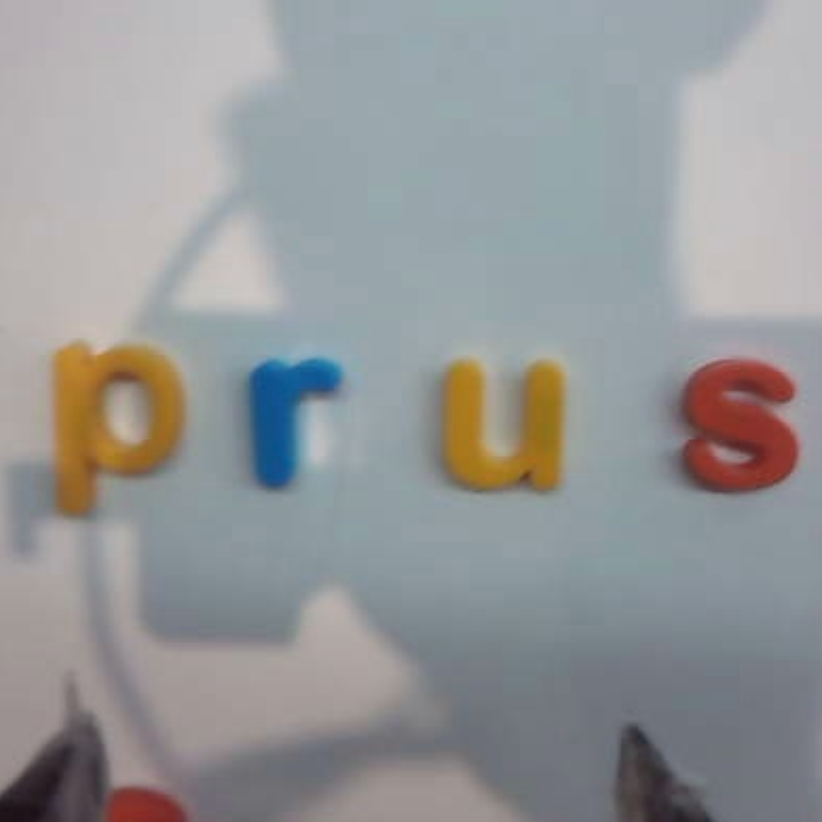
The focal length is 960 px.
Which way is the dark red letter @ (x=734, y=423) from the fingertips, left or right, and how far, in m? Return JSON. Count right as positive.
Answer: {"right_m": 0.059}
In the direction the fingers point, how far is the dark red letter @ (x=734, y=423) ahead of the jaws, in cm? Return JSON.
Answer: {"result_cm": 8.1}
